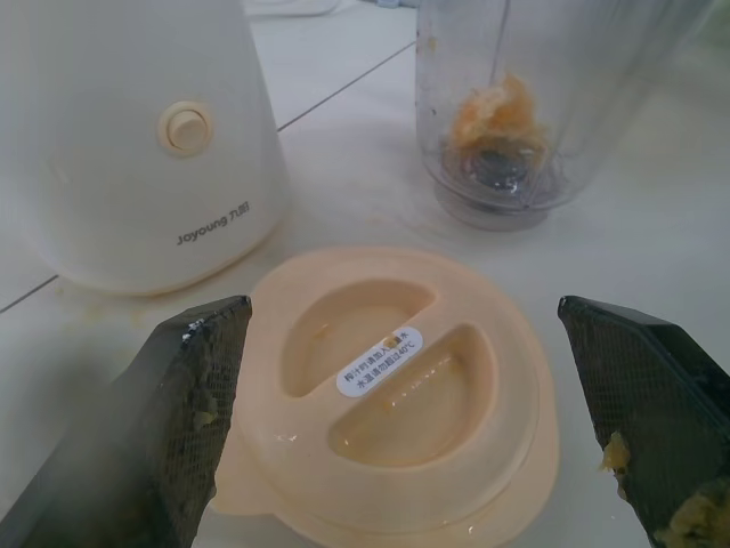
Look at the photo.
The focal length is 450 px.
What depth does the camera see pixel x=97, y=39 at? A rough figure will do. 14 cm
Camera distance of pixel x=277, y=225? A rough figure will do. 26 cm
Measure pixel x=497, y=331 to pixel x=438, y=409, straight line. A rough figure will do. 4 cm
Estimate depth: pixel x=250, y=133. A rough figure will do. 20 cm
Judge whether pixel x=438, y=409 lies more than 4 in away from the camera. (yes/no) Yes
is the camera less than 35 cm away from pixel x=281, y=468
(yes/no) Yes
